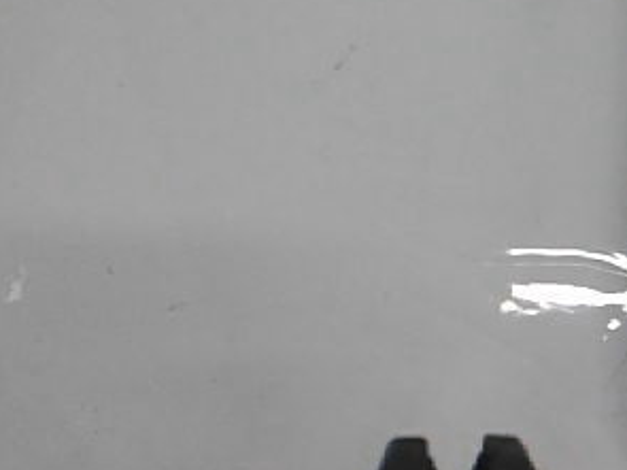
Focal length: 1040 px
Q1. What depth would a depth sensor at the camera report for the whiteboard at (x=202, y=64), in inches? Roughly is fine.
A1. around 10in

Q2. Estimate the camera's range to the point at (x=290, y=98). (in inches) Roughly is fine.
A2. around 10in

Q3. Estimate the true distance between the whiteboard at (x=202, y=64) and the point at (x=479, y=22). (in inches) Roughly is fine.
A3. around 3in

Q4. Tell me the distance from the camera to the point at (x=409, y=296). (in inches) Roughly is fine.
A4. around 10in

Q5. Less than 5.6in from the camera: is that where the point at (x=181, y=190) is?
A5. no

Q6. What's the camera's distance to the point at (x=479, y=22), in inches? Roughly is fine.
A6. around 10in

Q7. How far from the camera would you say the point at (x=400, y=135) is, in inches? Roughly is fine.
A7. around 10in

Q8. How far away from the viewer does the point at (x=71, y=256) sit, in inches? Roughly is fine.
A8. around 11in

